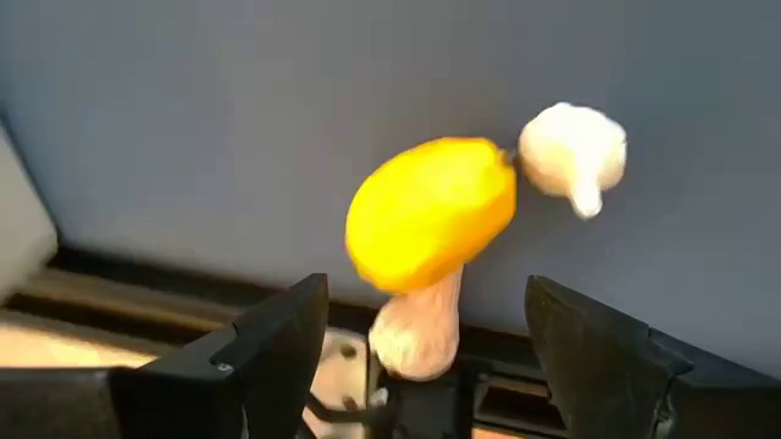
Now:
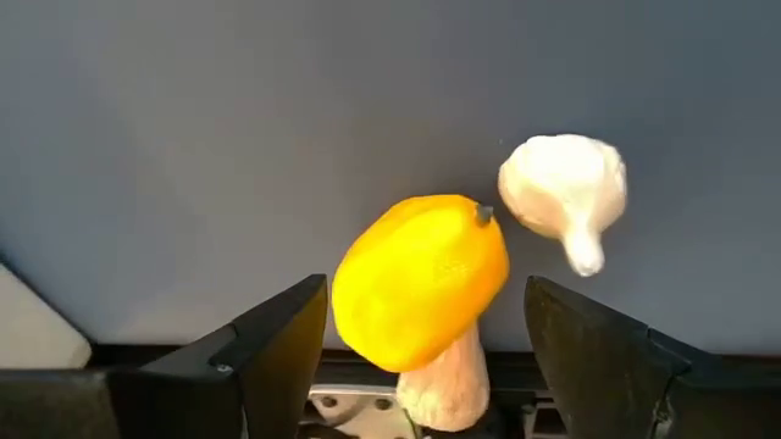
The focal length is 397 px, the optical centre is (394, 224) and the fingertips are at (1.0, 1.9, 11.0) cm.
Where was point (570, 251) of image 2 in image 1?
[575, 197]
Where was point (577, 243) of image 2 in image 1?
[583, 191]
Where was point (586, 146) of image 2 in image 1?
[601, 118]
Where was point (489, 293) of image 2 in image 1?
[496, 227]
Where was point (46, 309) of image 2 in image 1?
[28, 188]
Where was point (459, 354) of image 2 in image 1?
[442, 300]
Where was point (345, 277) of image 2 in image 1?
[367, 193]
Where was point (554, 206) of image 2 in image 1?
[567, 161]
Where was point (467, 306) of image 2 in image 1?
[475, 234]
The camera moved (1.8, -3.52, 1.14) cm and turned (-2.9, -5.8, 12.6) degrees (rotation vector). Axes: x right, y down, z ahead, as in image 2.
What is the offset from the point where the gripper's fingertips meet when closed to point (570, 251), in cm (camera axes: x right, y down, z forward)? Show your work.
In image 1: (575, 197)
Lens distortion: small
Corrected for the turn = (575, 197) rotated by (2.9, 5.8, -12.6) degrees = (614, 129)
Shift in y = 129 - 251 = -122 px
Pixels from centre = 129 - 224 = -95 px
Depth = (focal length * move down - pixels from centre * move ahead) / shift = (397 * (-3.52) - (-95) * 1.14) / (-122) = (-1397.44 - (-108.3)) / (-122) = -1289.14 / (-122) = 10.6 cm
Right of the camera = (x - centre x) * depth / focal length = (570 - 394) * 10.6 / 397 = 4.7 cm
Down from the camera = (y - centre y) * depth / focal length = (251 - 224) * 10.6 / 397 = 0.7 cm
From the fingertips = (right, down, depth) - fingertips = (4.7, 0.7, 10.6) - (1.0, 1.9, 11.0) = (3.7, -1.2, -0.4) cm
Is that point where the fingertips would close? maybe
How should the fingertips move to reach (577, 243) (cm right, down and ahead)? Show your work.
In image 1: (583, 191)
Lens distortion: small
Corrected for the turn = (583, 191) rotated by (2.9, 5.8, -12.6) degrees = (621, 121)
Shift in y = 121 - 243 = -122 px
Pixels from centre = 121 - 224 = -103 px
Depth = (focal length * move down - pixels from centre * move ahead) / shift = (397 * (-3.52) - (-103) * 1.14) / (-122) = (-1397.44 - (-117.42)) / (-122) = -1280.02 / (-122) = 10.5 cm
Right of the camera = (x - centre x) * depth / focal length = (577 - 394) * 10.5 / 397 = 4.8 cm
Down from the camera = (y - centre y) * depth / focal length = (243 - 224) * 10.5 / 397 = 0.5 cm
From the fingertips = (right, down, depth) - fingertips = (4.8, 0.5, 10.5) - (1.0, 1.9, 11.0) = (3.8, -1.4, -0.5) cm
Is that point where the fingertips would close? maybe
